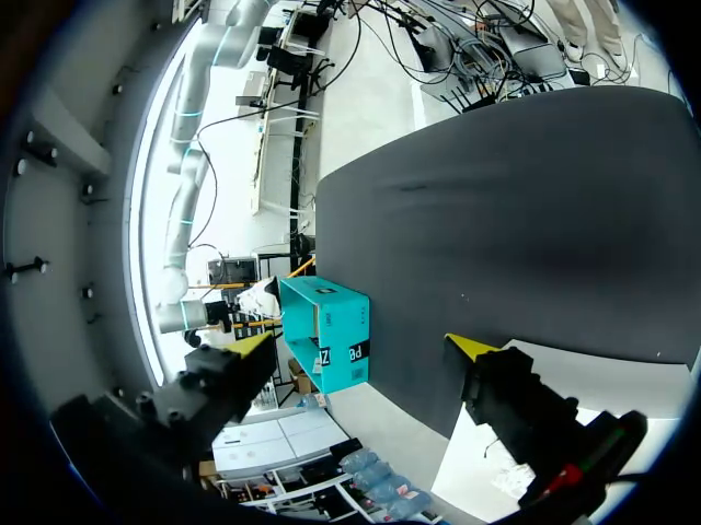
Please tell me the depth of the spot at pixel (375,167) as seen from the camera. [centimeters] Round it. 59 cm
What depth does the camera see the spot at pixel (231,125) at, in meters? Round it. 2.67 m
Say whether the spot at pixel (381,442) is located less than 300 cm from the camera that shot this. Yes
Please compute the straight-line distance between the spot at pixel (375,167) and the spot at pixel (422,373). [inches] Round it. 21 in
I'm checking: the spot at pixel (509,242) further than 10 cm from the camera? Yes
